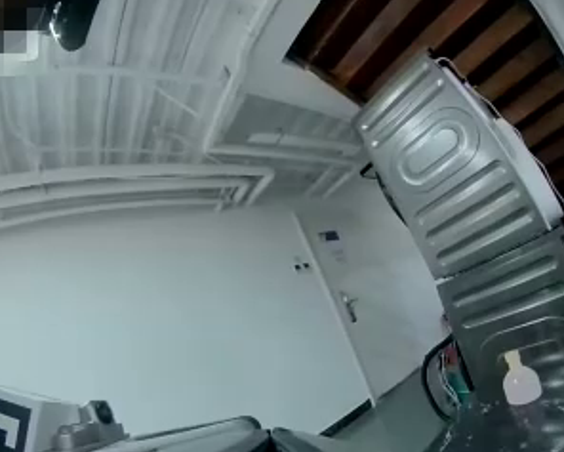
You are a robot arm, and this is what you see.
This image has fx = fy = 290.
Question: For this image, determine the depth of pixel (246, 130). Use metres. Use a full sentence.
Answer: The estimated depth of pixel (246, 130) from the camera is 2.33 metres.

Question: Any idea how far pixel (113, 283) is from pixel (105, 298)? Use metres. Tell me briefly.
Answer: The 3D distance between pixel (113, 283) and pixel (105, 298) comes to 0.12 metres.

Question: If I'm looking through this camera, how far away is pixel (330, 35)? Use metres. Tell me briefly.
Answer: The distance between the lens and pixel (330, 35) is 1.64 metres.

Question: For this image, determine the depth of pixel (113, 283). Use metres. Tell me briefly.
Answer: The camera's distance to pixel (113, 283) comes out to 1.78 metres.

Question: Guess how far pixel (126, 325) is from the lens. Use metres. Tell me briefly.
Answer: The range from the camera to pixel (126, 325) is 1.69 metres.

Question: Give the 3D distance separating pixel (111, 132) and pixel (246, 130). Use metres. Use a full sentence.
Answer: The segment joining pixel (111, 132) and pixel (246, 130) has a length of 1.02 metres.

